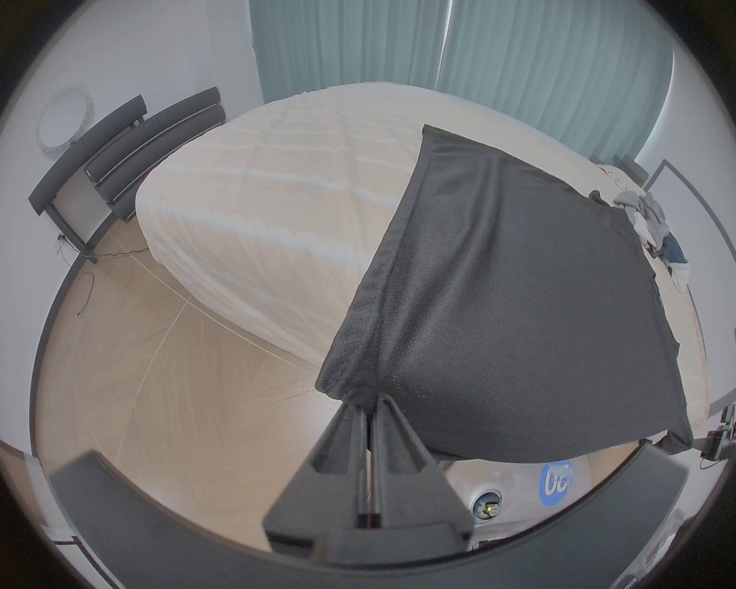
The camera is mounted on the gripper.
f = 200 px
**Question:** How far off is the point at (x=235, y=328) from whoever took this picture (centimeters)?
**Answer:** 54.5cm

**Question:** So is the point at (x=426, y=329) further from the camera than 20cm, would you say?
**Answer:** no

**Question:** Work out whether the point at (x=534, y=276) or the point at (x=216, y=330) is the more distant one.
**Answer:** the point at (x=216, y=330)

**Question:** Checking: how far is the point at (x=227, y=402) from my camera right now (centimeters)?
**Answer:** 44.3cm

